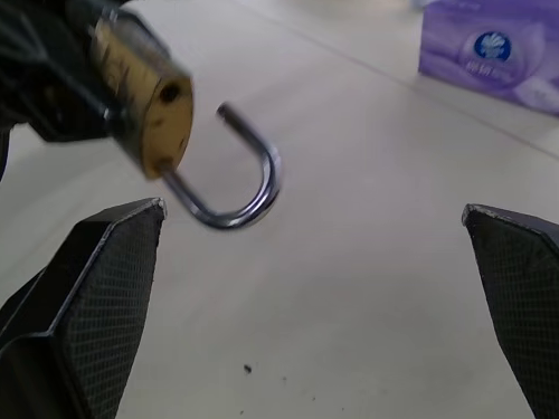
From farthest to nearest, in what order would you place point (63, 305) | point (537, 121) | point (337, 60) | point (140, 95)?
point (337, 60) > point (537, 121) > point (140, 95) > point (63, 305)

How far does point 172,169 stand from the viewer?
0.116 m

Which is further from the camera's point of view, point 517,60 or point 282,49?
point 282,49

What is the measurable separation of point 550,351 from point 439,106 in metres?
0.278

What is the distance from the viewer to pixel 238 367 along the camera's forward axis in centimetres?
21.7

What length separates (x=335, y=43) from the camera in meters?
0.417

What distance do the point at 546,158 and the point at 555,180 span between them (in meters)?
0.021

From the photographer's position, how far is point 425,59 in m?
0.347

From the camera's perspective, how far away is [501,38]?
11.78 inches

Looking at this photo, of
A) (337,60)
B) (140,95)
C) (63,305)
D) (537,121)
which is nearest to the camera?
(63,305)

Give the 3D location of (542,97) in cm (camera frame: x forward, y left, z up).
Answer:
(29.6, -17.8, 7.6)

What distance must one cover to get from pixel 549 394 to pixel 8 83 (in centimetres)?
14.1

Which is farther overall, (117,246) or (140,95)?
(140,95)

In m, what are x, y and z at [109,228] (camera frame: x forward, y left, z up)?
(0.077, 0.030, -0.003)

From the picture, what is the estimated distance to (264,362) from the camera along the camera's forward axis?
0.708ft

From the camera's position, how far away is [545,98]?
0.968 feet

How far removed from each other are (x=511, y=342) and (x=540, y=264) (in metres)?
0.018

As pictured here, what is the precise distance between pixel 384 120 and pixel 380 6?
0.192 m

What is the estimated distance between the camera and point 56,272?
69mm

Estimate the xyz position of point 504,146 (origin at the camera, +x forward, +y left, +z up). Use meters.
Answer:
(0.283, -0.145, 0.040)

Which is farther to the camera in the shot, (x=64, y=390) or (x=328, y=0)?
(x=328, y=0)

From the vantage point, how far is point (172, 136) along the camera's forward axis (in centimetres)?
11.3

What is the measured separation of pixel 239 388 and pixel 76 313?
163 mm
